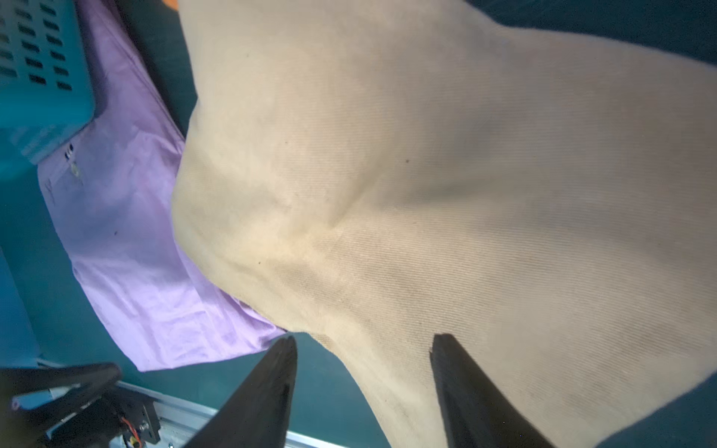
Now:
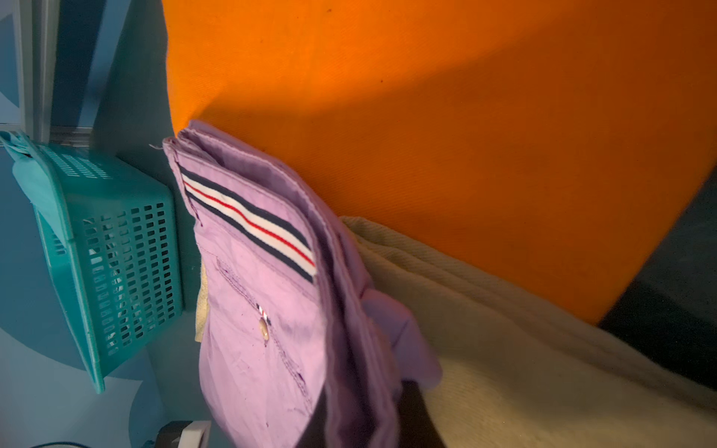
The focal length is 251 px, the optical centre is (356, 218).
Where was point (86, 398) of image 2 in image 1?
out of view
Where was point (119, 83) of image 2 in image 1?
out of view
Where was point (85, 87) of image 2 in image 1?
out of view
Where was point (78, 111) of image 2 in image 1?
out of view
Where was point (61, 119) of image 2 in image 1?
out of view
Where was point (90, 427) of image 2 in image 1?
out of view
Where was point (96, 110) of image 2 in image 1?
out of view
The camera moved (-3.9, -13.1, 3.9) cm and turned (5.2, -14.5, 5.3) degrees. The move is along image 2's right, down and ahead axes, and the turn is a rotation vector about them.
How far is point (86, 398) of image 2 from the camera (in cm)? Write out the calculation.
Same point in image 1: out of view, so can't triangulate
Estimated depth ≈ 52.9 cm
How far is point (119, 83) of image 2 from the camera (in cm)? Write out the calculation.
Same point in image 1: out of view, so can't triangulate
Estimated depth ≈ 38.3 cm
